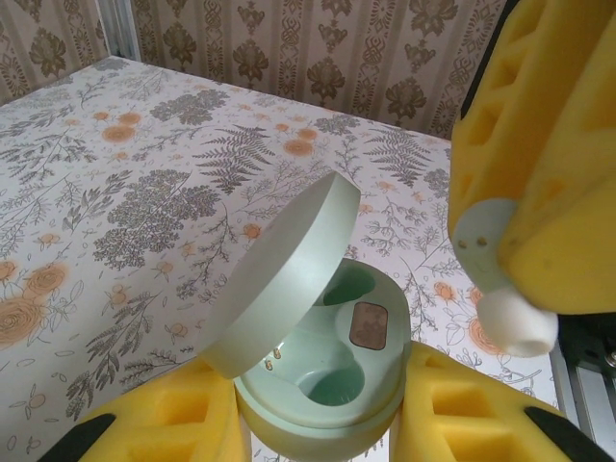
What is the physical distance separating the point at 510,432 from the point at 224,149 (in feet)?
1.586

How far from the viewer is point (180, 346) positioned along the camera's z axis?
0.964 feet

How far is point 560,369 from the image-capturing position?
1.051 feet

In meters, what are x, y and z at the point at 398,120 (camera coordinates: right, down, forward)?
(0.154, -0.195, 0.657)

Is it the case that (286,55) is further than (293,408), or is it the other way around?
(286,55)

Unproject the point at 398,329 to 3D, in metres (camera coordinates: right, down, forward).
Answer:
(0.021, 0.023, 0.088)

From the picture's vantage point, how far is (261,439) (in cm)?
7.4

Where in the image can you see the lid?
[289, 279]

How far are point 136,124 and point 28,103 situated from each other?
0.522ft

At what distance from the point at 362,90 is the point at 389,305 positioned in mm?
610

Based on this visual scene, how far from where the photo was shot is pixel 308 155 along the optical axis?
508 mm

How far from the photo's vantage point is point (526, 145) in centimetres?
7.1

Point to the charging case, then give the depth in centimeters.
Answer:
(289, 404), 7.0 centimeters

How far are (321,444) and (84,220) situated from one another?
1.272ft

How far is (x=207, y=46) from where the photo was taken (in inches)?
26.70

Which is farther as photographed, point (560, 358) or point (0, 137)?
point (0, 137)

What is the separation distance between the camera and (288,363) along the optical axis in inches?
3.03

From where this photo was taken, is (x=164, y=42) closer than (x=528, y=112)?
No

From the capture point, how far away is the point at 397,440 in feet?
0.240
